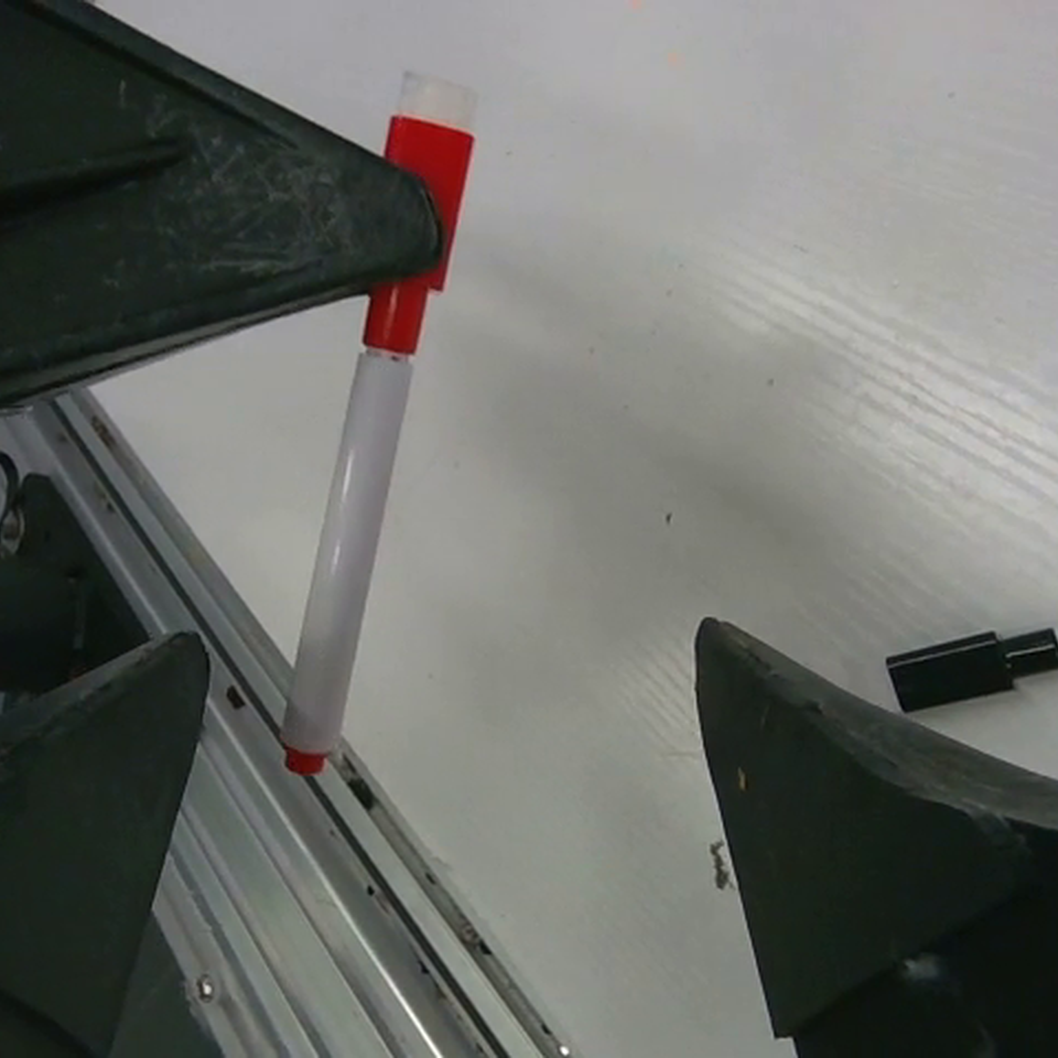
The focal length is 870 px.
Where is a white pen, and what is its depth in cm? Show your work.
Position in the image: (347, 519)
Endpoints: (311, 774), (441, 81)
Span in pixels = sqrt((441 - 311)^2 + (774 - 81)^2) = 705 px
Real span: about 11.2 cm
Depth = focal length * real span / span in pixels = 870 * 11.2 / 705 = 13.8 cm
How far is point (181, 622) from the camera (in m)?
0.37
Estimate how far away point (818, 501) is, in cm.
21.7
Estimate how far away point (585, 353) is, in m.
0.27
